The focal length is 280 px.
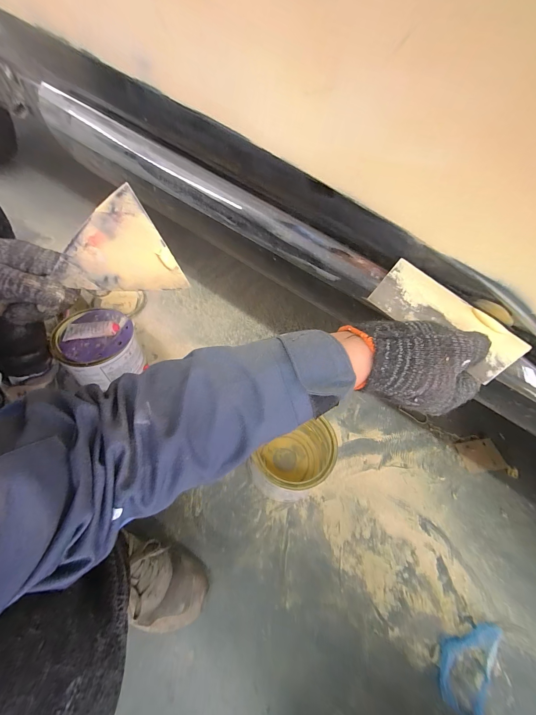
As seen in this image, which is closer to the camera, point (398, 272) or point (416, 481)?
point (398, 272)

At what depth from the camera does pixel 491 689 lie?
1.500ft

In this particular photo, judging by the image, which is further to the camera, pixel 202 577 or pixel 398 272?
pixel 202 577

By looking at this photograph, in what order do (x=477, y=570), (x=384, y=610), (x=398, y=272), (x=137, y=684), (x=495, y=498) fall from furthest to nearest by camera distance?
(x=495, y=498) > (x=477, y=570) > (x=384, y=610) > (x=137, y=684) > (x=398, y=272)

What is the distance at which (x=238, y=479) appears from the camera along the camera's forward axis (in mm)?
596

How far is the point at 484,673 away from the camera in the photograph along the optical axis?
0.47 metres

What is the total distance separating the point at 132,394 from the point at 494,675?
73.6 cm

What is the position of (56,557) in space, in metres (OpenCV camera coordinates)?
(-0.111, 0.104, 0.148)

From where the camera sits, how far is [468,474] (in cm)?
64.8

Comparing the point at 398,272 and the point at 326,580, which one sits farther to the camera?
the point at 326,580

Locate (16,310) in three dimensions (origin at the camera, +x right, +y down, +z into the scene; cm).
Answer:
(-26.8, -5.0, 30.2)

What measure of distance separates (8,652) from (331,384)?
21.1cm

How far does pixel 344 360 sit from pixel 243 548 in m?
0.48

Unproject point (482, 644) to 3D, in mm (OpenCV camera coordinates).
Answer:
(369, 493, 487)

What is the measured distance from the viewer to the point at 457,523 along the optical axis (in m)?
0.59

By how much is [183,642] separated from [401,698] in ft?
1.17

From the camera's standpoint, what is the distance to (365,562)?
0.54 m

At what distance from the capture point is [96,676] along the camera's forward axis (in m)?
0.15

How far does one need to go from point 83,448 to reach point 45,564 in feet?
0.19

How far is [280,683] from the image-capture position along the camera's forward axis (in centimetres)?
45.4

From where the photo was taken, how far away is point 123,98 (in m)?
0.39

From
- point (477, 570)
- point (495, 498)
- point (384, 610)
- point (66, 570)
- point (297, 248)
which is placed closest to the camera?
point (66, 570)

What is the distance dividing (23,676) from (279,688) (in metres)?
0.52
